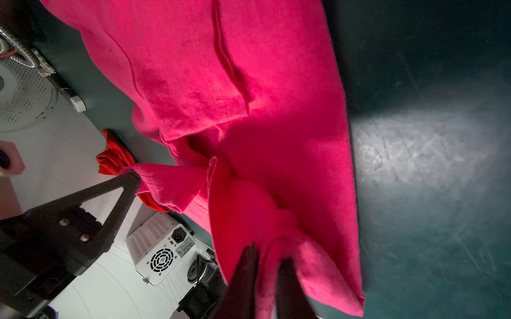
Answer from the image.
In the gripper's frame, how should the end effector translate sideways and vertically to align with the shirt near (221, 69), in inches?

It's 0.9 in to the left and 3.3 in up in the gripper's frame.

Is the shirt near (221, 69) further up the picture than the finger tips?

Yes.

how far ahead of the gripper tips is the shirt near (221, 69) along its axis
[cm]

Still 5.0 cm.

